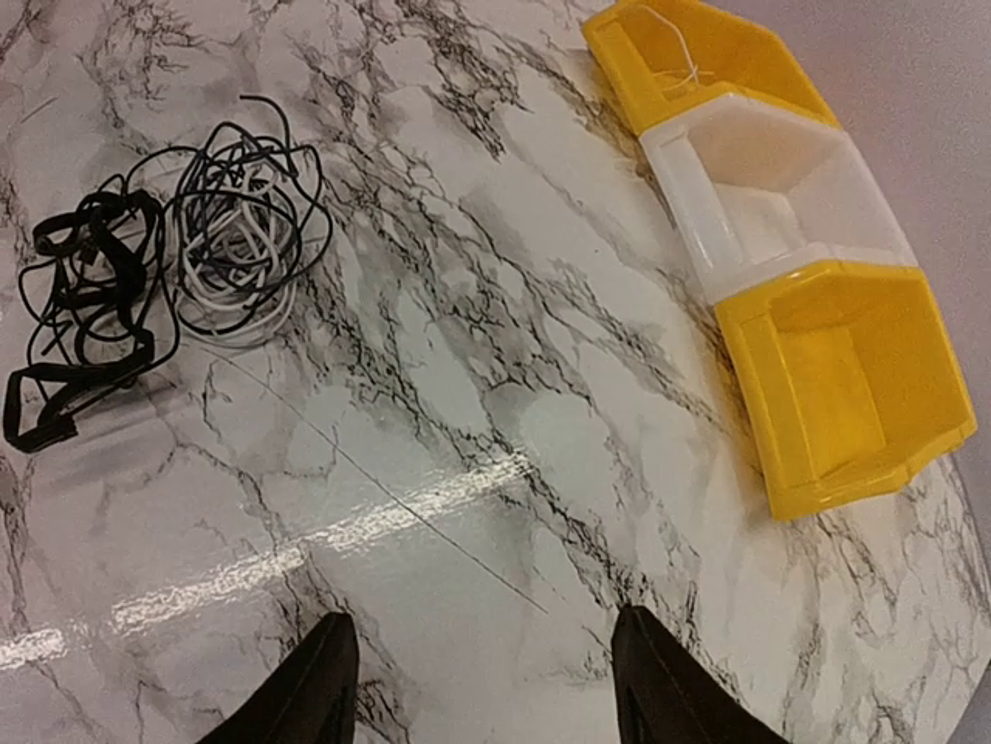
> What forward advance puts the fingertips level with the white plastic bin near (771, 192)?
333 mm
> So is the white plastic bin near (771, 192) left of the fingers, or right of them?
right
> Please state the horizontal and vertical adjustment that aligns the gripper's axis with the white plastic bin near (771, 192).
right: 233 mm, up: 52 mm
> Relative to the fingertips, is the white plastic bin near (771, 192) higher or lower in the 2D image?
higher
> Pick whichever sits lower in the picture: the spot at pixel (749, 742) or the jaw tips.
the spot at pixel (749, 742)
